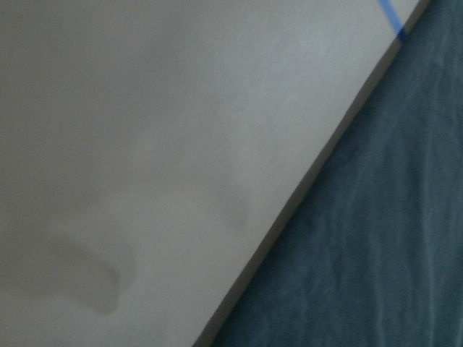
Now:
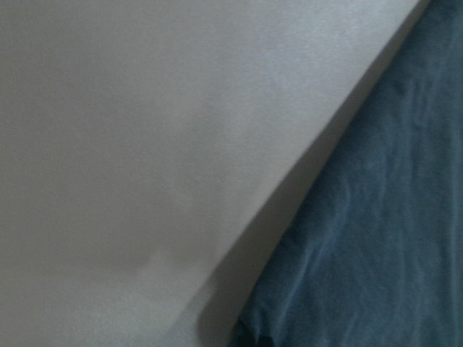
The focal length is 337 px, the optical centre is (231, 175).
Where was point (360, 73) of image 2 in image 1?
[276, 215]
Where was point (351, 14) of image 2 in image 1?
[265, 171]
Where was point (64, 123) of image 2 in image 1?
out of view
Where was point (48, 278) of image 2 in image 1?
out of view
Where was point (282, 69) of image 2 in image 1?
[201, 229]
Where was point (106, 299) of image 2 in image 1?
out of view
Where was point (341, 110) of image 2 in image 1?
[259, 250]
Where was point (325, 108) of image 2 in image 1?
[245, 251]
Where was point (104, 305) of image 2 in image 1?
out of view
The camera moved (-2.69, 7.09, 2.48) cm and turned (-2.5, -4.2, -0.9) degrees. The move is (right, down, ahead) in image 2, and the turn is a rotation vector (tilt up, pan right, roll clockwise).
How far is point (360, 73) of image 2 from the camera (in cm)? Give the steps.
Same point in image 1: (276, 215)
Lens distortion: small
Without the rotation = (276, 215) rotated by (2.5, 4.2, 0.9) degrees = (301, 201)
Shift in y = 201 - 73 = 128 px
Pixels from centre = 201 - 175 = 26 px
Depth = (focal length × move down - pixels from centre × move ahead) / shift = (337 × 7.09 - 26 × 2.48) / 128 = (2389.33 - 64.48) / 128 = 2324.85 / 128 = 18.2 cm
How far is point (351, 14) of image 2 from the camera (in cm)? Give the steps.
Same point in image 1: (265, 171)
Lens distortion: small
Without the rotation = (265, 171) rotated by (2.5, 4.2, 0.9) degrees = (290, 157)
Shift in y = 157 - 14 = 143 px
Pixels from centre = 157 - 175 = -18 px
Depth = (focal length × move down - pixels from centre × move ahead) / shift = (337 × 7.09 - (-18) × 2.48) / 143 = (2389.33 - (-44.64)) / 143 = 2433.97 / 143 = 17.0 cm
